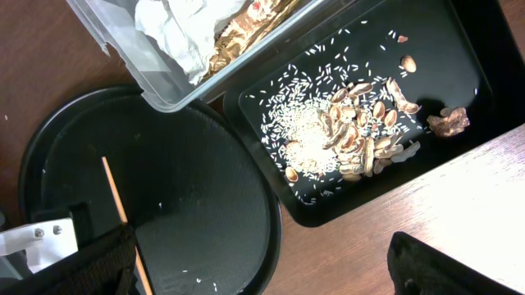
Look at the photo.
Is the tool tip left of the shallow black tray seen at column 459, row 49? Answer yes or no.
yes
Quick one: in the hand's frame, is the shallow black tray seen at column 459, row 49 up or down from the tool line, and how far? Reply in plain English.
The up/down move of the end effector in its own frame that lines it up with the shallow black tray seen at column 459, row 49 is 4.8 cm up.
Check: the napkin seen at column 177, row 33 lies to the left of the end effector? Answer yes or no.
yes
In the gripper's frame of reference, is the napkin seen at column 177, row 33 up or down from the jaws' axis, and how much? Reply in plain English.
The up/down move of the end effector in its own frame that lines it up with the napkin seen at column 177, row 33 is 6.4 cm up.
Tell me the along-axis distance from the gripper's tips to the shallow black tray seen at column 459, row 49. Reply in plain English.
To be level with the shallow black tray seen at column 459, row 49, the gripper must still advance 23.5 cm.
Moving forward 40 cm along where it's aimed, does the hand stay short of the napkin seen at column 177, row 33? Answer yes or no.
no
